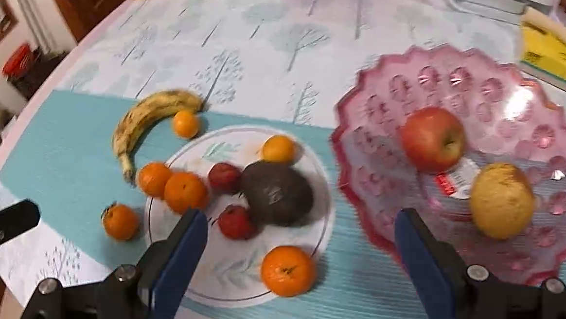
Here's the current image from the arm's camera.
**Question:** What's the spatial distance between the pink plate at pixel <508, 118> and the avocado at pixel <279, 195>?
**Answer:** 27.5 cm

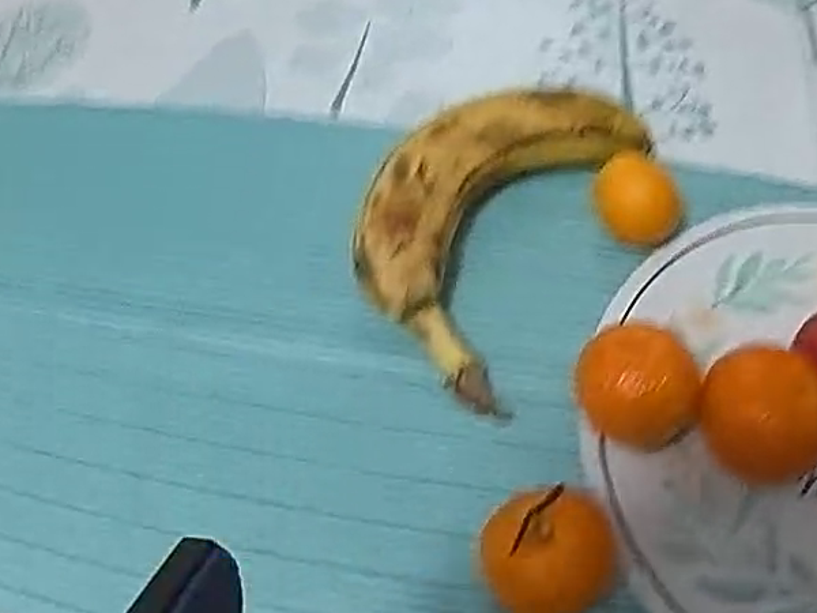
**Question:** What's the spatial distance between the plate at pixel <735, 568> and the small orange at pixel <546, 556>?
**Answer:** 7.1 cm

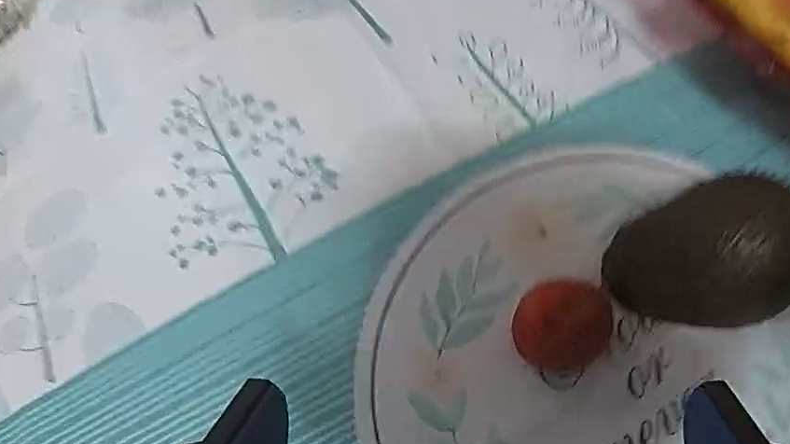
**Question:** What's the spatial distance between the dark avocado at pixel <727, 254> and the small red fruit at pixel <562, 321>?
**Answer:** 6.0 cm

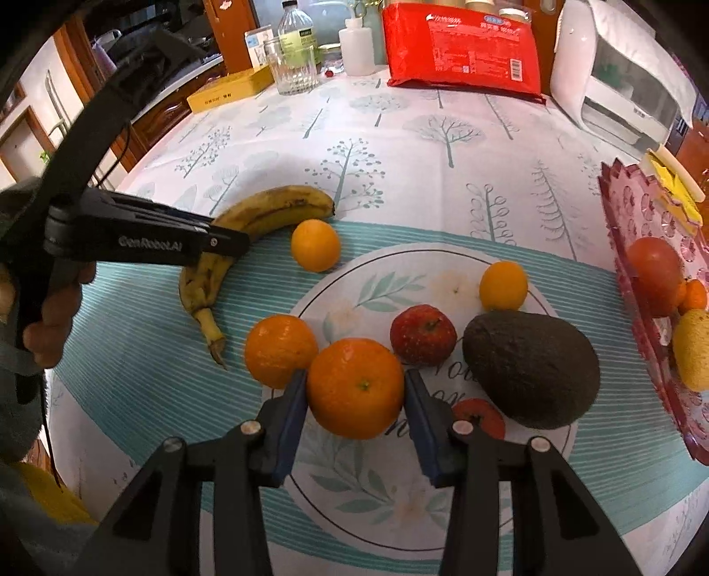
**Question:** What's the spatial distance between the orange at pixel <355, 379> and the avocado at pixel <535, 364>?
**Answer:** 8.0 cm

